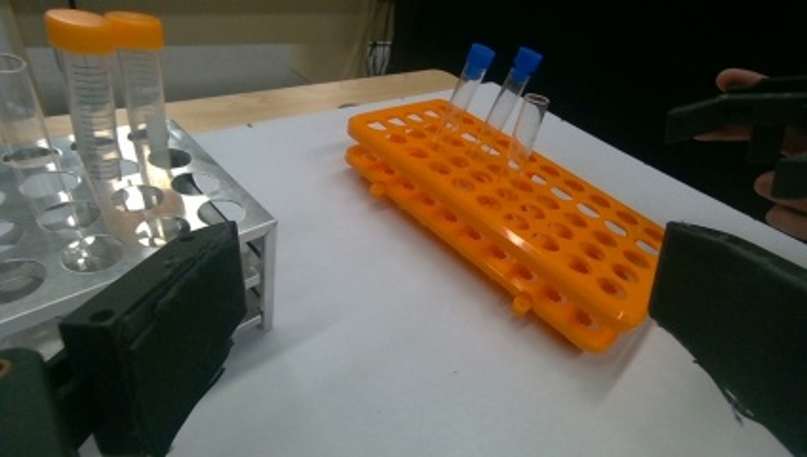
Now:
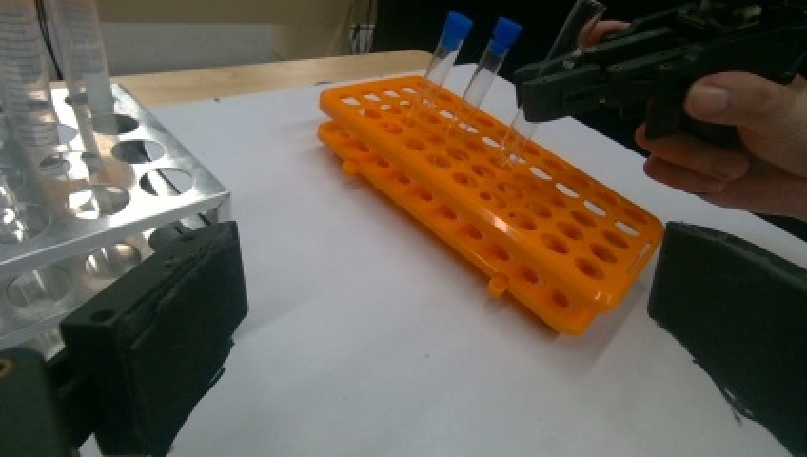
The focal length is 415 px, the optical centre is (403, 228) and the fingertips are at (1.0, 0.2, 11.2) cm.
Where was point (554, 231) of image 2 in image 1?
[576, 251]
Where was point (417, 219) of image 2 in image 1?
[443, 239]
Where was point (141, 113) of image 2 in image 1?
[192, 147]
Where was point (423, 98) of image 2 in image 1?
[446, 121]
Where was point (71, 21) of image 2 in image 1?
[136, 68]
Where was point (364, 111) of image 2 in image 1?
[390, 136]
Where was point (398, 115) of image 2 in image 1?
[423, 139]
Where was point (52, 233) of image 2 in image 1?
[124, 262]
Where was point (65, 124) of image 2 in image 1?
[127, 159]
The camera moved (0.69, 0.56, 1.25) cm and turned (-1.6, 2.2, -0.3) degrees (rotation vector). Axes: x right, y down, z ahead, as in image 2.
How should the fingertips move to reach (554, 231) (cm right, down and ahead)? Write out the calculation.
In image 1: (576, 251)
Lens distortion: small
Corrected for the turn = (576, 251) rotated by (1.6, -2.2, 0.3) degrees = (557, 240)
Disparity in y = 240 - 231 = 9 px, too small to triangulate
Depth ~ 24.6 cm
Right of the camera = (x - centre x) * depth / focal length = (554 - 403) * 24.6 / 415 = 9.0 cm
Down from the camera = (y - centre y) * depth / focal length = (231 - 228) * 24.6 / 415 = 0.2 cm
From the fingertips = (right, down, depth) - fingertips = (9.0, 0.2, 24.6) - (1.0, 0.2, 11.2) = (8.0, 0.0, 13.4) cm
Would the fingertips close on that exact spot? no
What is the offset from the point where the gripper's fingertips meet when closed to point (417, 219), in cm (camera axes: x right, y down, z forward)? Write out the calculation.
In image 1: (443, 239)
Lens distortion: small, but there's too little parallax to triangulate reliably
Depth ~ 28.1 cm
Right of the camera = (x - centre x) * depth / focal length = (417 - 403) * 28.1 / 415 = 0.9 cm
Down from the camera = (y - centre y) * depth / focal length = (219 - 228) * 28.1 / 415 = -0.6 cm
From the fingertips = (right, down, depth) - fingertips = (0.9, -0.6, 28.1) - (1.0, 0.2, 11.2) = (-0.1, -0.8, 16.9) cm
Would the fingertips close on that exact spot? no
